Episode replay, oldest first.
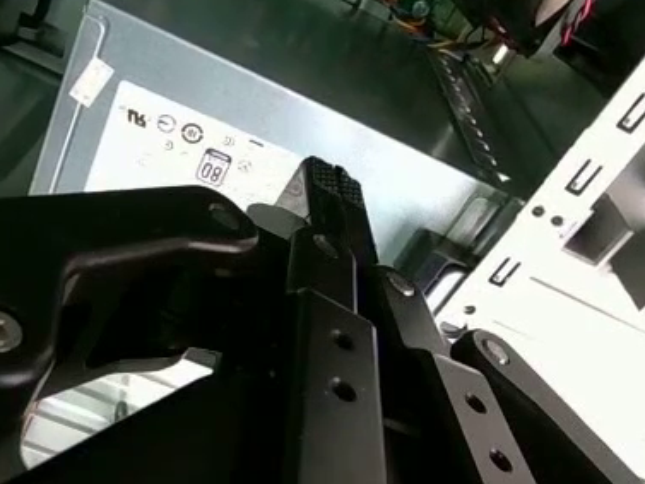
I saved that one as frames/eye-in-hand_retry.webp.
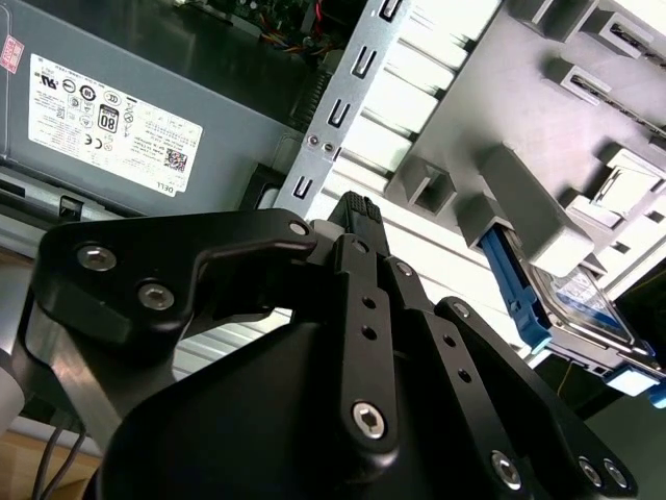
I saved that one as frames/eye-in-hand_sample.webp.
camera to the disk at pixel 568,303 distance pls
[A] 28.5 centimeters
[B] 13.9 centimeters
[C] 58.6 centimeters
[A] 28.5 centimeters
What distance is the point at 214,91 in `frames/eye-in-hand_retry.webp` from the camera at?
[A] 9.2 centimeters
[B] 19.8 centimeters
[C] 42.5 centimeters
[B] 19.8 centimeters
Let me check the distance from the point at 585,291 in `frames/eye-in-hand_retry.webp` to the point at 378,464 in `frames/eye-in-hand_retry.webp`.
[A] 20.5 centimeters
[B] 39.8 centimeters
[B] 39.8 centimeters
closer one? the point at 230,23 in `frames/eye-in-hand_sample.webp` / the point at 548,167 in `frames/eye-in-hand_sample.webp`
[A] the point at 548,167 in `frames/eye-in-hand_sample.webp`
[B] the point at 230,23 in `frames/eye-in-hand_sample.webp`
[B] the point at 230,23 in `frames/eye-in-hand_sample.webp`
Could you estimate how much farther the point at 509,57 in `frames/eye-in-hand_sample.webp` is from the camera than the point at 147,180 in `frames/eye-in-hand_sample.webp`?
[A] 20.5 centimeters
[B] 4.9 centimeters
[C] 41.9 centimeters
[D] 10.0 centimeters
[D] 10.0 centimeters
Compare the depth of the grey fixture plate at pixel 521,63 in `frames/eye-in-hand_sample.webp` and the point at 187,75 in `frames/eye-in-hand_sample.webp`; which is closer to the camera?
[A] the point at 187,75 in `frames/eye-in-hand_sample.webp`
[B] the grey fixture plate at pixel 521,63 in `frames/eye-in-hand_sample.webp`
[A] the point at 187,75 in `frames/eye-in-hand_sample.webp`
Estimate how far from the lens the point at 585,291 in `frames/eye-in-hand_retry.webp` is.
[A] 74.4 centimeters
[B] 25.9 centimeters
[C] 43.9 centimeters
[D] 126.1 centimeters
[C] 43.9 centimeters
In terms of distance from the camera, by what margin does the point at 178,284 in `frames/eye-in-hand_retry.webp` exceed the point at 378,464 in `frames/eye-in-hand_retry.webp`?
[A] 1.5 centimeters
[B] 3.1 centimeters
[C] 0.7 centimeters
[B] 3.1 centimeters
